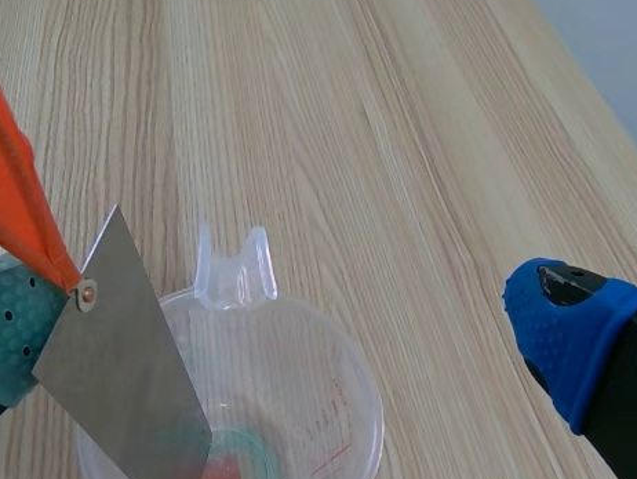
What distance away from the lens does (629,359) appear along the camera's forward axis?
80mm

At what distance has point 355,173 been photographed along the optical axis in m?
0.379

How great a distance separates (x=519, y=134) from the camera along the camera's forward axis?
45.3 cm

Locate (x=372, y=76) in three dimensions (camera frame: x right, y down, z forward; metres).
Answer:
(0.045, -0.134, 0.449)

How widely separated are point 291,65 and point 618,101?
620mm

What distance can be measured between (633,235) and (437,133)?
0.572 feet

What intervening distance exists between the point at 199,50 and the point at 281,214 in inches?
6.37

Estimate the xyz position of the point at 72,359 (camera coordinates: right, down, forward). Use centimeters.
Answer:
(-4.6, 2.3, 10.2)

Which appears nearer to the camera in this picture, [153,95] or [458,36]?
[153,95]

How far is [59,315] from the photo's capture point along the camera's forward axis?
0.098 meters

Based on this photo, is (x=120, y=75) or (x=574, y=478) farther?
(x=120, y=75)

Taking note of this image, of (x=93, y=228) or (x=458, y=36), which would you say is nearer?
(x=93, y=228)

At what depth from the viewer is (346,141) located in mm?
396

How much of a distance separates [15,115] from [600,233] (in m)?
0.414

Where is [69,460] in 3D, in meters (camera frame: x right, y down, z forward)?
(-0.109, 0.097, 0.235)

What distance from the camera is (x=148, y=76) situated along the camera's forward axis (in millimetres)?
387

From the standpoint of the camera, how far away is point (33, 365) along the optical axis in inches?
3.74

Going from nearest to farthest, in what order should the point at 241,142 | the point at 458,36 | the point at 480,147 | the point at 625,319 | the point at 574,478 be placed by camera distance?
the point at 625,319
the point at 574,478
the point at 241,142
the point at 480,147
the point at 458,36

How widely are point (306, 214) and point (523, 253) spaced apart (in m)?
0.155

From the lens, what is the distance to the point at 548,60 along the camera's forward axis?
538 mm

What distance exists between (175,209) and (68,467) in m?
0.152

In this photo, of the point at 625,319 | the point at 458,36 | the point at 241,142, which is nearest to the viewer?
the point at 625,319

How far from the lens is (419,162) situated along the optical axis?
40.3cm
